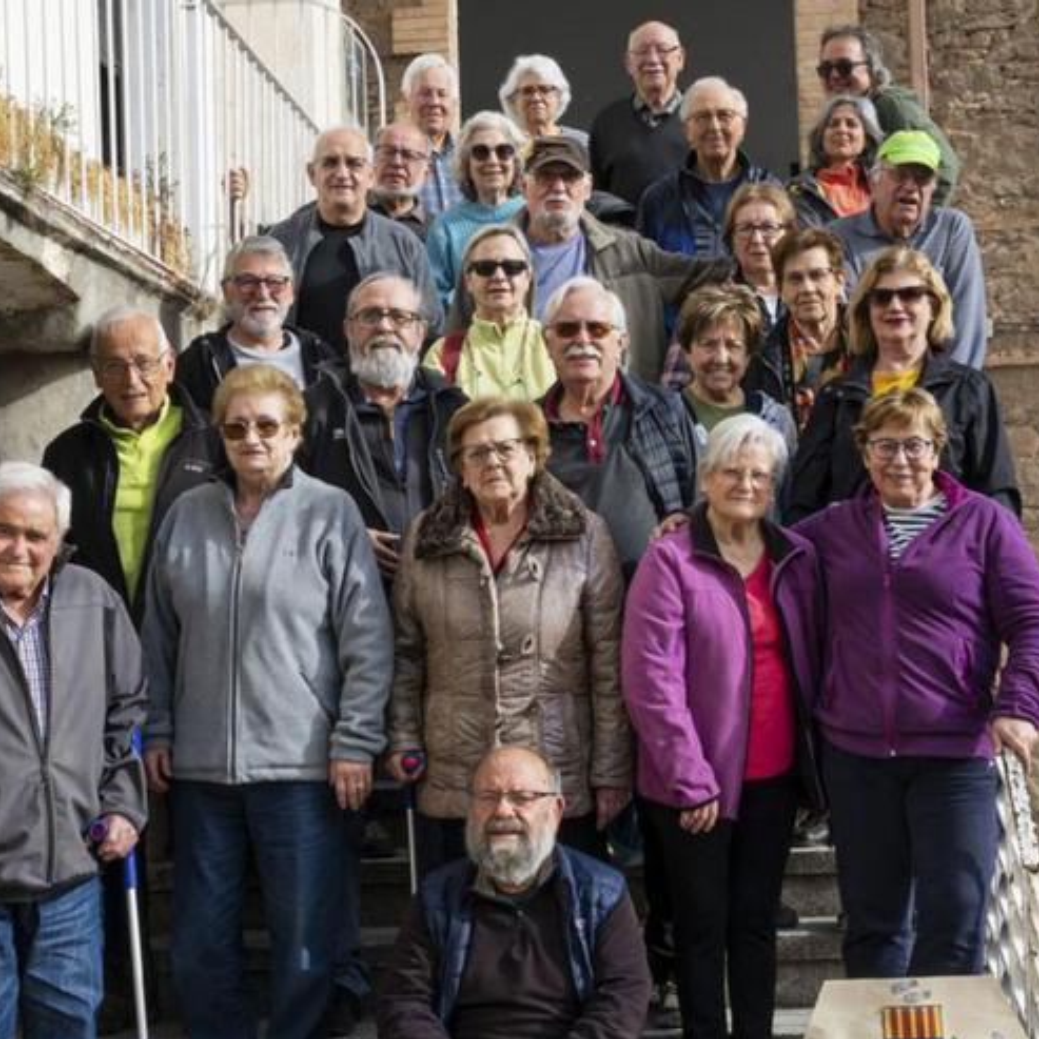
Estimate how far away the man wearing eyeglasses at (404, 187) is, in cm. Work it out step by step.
Endpoints: (403, 121), (402, 224)
Real size ≈ 35.0 cm
Apparent size = sqrt((403 - 402)^2 + (224 - 121)^2) = 103 px
Focal length ≈ 1990 px
Depth = focal length * real size / apparent size = 1990 * 35.0 / 103 = 676.2 cm
